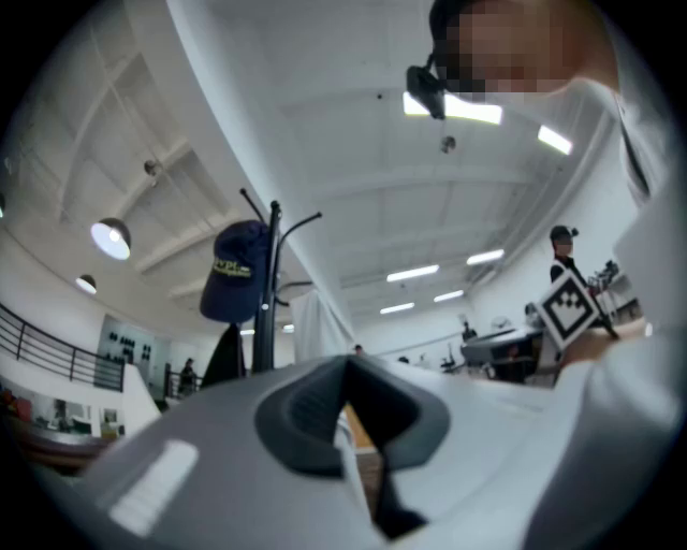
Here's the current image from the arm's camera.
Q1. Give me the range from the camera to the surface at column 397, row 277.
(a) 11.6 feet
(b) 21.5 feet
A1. (a)

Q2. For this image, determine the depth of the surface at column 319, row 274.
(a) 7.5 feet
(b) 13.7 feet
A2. (a)

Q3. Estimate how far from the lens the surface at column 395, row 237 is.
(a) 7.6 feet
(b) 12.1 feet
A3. (b)

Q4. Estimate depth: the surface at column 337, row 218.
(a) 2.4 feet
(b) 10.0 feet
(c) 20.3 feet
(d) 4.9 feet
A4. (b)

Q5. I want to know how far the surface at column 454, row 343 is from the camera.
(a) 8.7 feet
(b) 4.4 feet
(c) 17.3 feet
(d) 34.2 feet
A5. (c)

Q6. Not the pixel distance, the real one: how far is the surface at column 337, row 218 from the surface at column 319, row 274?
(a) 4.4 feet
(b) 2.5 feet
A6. (a)

